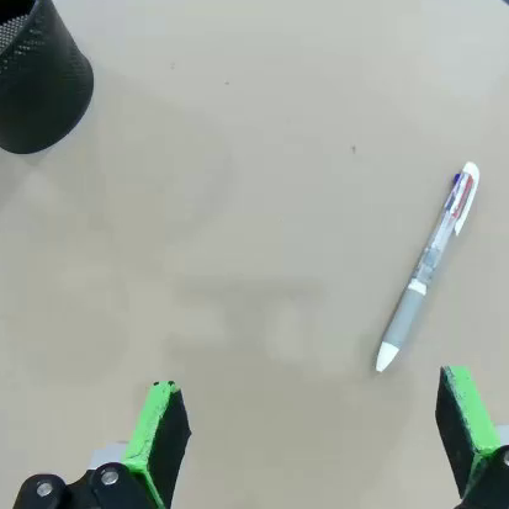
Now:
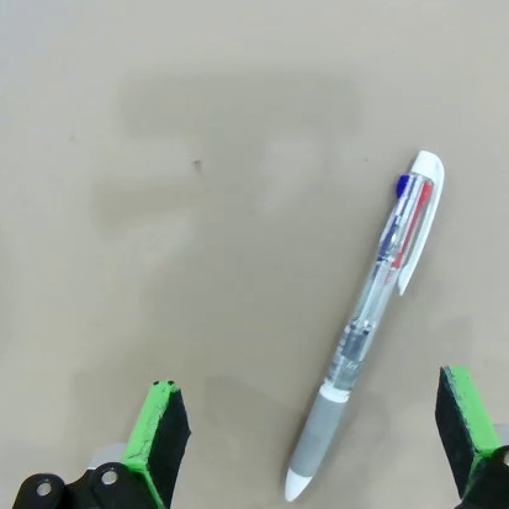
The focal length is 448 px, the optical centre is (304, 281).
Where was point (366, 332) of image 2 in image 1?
[437, 253]
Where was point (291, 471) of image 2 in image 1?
[384, 346]
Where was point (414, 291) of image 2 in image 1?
[463, 240]
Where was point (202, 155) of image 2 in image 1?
[358, 144]
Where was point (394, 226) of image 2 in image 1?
[453, 199]
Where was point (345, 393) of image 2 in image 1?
[424, 289]
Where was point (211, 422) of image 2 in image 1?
[336, 300]
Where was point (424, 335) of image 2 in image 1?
[469, 270]
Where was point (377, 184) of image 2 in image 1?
[444, 177]
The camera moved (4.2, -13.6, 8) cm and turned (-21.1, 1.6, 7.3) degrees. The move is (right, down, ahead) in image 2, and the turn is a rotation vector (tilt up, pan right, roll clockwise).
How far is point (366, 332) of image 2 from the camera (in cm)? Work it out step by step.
Match in image 1: (437, 253)
Lens distortion: small
With the camera's turn undone = (437, 253) rotated by (21.1, -1.6, -7.3) degrees = (420, 58)
Shift in y = 58 − 332 = -274 px
Pixels from centre = 58 − 281 = -223 px
Depth = (focal length × move down − pixels from centre × move ahead) ÷ shift = (448 × (-13.6) − (-223) × 8) ÷ (-274) = (-6092.8 − (-1784)) ÷ (-274) = -4308.8 ÷ (-274) = 15.7 cm
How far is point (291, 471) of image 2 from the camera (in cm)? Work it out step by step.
Match in image 1: (384, 346)
Lens distortion: too large to triangulate
Depth ≈ 16.7 cm
